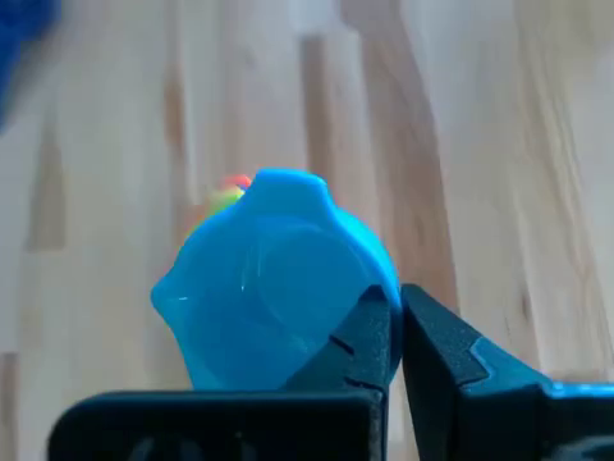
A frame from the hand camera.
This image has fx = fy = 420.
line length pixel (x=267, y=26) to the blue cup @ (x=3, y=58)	197 millimeters
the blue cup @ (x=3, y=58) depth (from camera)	333 millimeters
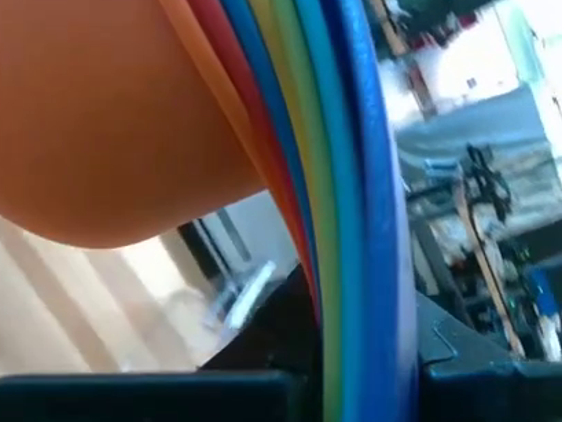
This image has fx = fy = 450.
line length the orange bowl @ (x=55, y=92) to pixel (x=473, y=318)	3997 millimeters
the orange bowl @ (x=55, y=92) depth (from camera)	70 millimeters
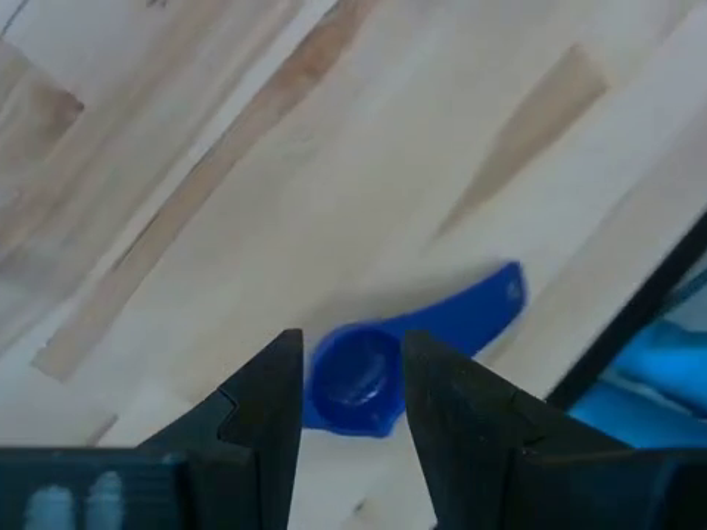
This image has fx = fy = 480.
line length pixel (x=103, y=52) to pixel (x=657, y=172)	281 millimeters
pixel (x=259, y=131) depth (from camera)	198 millimeters
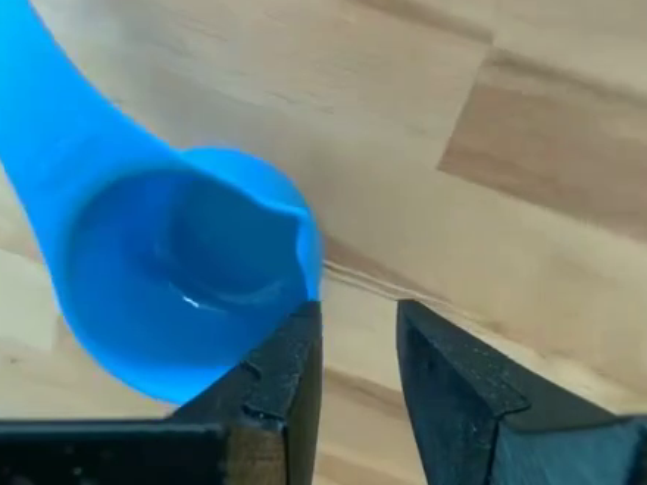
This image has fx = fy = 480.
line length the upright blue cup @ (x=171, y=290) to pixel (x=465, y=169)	109 millimeters
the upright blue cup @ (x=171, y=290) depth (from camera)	169 millimeters
